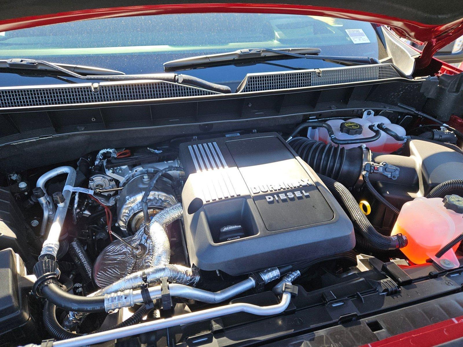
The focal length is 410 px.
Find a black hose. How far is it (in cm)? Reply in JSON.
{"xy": [334, 137], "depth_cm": 146.9}
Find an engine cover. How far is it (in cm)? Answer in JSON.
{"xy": [256, 206], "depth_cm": 111.5}
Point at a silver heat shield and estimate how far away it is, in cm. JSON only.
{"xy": [142, 252], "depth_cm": 123.2}
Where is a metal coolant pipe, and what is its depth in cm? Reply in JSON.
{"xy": [60, 208], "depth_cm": 126.7}
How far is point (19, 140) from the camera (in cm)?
125.1
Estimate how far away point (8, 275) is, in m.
0.962
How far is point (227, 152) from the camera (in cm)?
129.0
